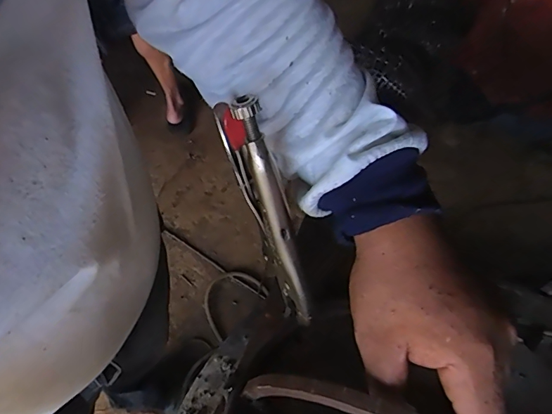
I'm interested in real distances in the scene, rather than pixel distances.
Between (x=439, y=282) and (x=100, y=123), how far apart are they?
0.660 ft

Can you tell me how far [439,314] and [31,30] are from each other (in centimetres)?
24.9

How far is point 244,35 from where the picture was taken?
258 millimetres

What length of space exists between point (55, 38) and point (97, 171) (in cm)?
7.1

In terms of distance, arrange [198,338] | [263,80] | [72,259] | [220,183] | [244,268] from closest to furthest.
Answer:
1. [72,259]
2. [263,80]
3. [198,338]
4. [244,268]
5. [220,183]

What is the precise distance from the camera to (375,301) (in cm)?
24.3

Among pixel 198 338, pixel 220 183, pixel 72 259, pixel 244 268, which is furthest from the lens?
pixel 220 183

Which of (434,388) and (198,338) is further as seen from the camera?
(198,338)

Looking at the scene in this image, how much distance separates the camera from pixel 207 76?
0.282m

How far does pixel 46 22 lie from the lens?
220mm

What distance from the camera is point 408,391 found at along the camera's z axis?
23.8 centimetres

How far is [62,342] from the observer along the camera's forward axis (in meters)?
0.235

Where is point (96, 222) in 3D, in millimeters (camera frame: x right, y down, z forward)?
(-92, 8, 223)

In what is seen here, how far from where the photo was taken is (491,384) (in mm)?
219

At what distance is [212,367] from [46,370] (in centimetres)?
13.7

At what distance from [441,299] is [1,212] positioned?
0.217 metres

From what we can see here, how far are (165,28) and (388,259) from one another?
0.650 feet

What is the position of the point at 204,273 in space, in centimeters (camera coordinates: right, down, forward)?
(-21.2, 19.7, 128.6)

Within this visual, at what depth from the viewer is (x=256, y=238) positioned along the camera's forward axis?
55.03 inches

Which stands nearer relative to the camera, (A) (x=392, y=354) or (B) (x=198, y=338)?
(A) (x=392, y=354)

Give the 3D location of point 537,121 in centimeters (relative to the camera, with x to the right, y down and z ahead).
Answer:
(90.1, -29.6, 152.6)

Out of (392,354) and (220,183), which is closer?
(392,354)

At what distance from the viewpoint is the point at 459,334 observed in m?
0.223
